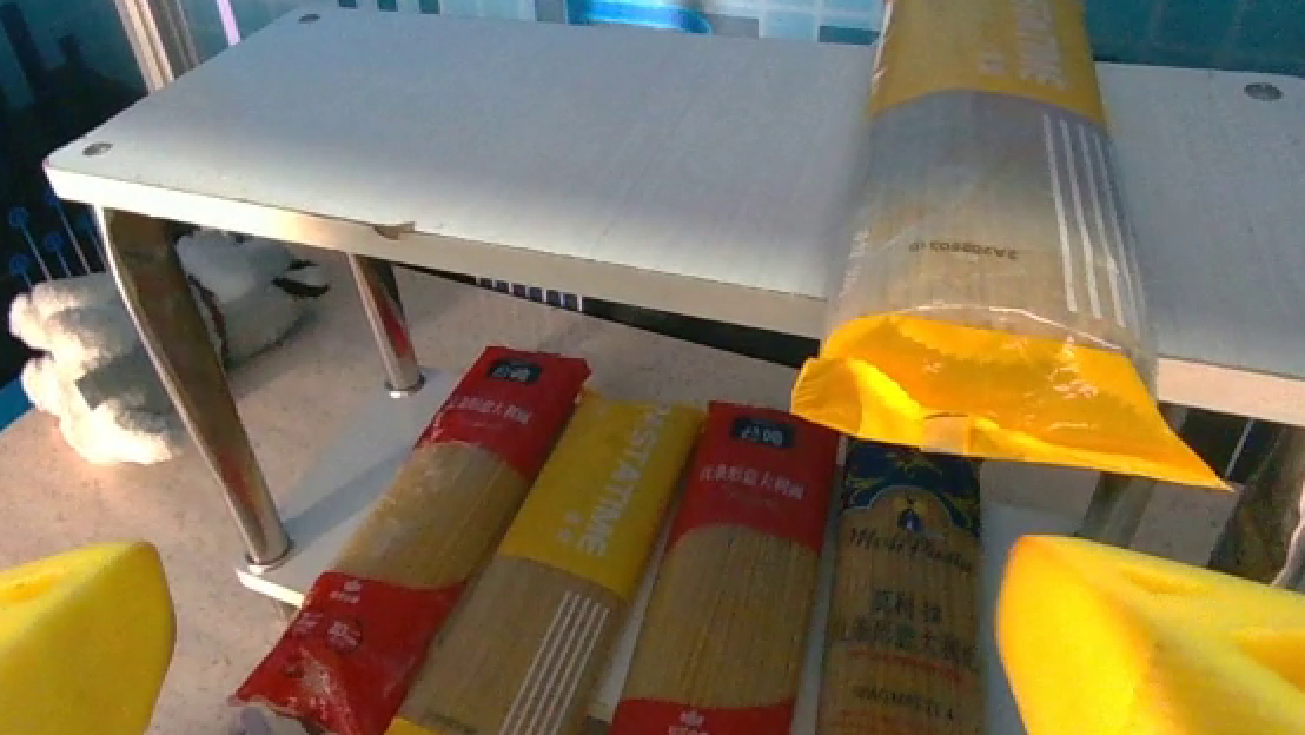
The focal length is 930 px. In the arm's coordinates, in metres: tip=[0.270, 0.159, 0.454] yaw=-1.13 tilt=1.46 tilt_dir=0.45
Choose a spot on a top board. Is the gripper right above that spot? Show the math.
Top board: pixel (519, 142)
Where the gripper would land: below the picture
Error right in the picture ≈ -0.032 m
Error up in the picture ≈ 0.282 m
Picture right, in the arm's axes = (cos(yaw), sin(yaw)) = (cos(-1.13), sin(-1.13)) = (0.427, -0.904)
Picture up, in the arm's axes = (-sin(yaw), cos(yaw)) = (0.904, 0.427)
Move = error right * picture right + error up * picture up = -0.032 * (0.427, -0.904) + 0.282 * (0.904, 0.427) = (0.241, 0.149) m
Target = tip + move = (0.270, 0.159) + (0.241, 0.149) = (0.511, 0.308) m
Distance to move = sqrt(0.241^2 + 0.149^2) = 0.283 m
Lined up (within 0.02 m)? 0.283 >= 0.02, so no
